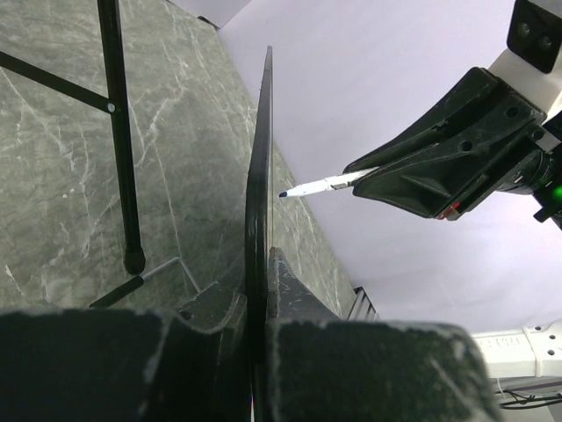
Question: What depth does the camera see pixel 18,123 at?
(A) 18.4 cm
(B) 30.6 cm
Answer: (B)

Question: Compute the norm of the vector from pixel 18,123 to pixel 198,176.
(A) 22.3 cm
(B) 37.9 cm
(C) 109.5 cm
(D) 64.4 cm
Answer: (A)

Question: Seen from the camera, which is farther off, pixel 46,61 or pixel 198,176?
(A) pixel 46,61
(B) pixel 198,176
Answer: (B)

